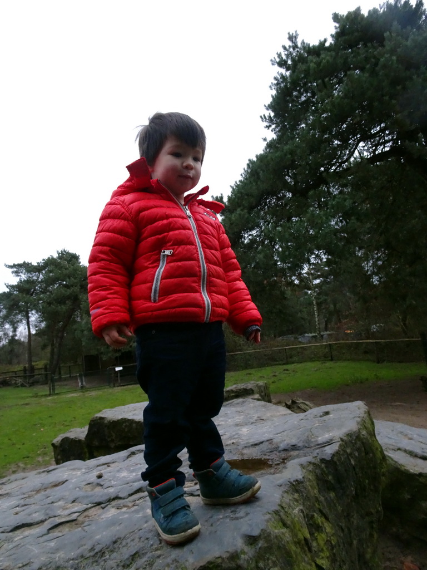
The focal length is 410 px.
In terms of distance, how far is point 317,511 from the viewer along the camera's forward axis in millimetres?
1804

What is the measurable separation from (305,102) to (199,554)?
8119 millimetres

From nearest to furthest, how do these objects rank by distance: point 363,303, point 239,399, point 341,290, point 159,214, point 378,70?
point 159,214
point 239,399
point 378,70
point 363,303
point 341,290

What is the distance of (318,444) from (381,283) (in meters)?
7.15

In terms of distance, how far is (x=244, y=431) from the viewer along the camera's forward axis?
3.16 meters

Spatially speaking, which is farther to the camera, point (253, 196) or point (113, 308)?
point (253, 196)

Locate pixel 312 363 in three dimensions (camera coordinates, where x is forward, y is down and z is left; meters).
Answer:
(14.94, 2.87, -3.60)

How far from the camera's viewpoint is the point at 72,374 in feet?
80.3

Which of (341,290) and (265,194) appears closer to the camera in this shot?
(265,194)

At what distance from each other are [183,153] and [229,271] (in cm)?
64

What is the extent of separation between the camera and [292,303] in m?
24.1

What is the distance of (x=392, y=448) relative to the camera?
306 centimetres

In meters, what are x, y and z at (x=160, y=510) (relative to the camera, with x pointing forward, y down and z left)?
(1.52, 0.83, 0.19)

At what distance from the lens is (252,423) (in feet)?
11.5

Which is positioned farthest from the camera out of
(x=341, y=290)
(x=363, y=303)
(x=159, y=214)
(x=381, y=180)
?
(x=341, y=290)

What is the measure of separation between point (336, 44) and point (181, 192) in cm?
718

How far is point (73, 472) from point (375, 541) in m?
2.09

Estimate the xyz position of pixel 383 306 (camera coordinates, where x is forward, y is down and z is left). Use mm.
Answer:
(10938, 571, -4548)

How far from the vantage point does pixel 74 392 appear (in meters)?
14.9

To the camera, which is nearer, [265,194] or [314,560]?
[314,560]

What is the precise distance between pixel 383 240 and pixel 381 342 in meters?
6.69

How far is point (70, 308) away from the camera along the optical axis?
22125mm

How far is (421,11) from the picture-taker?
701 cm
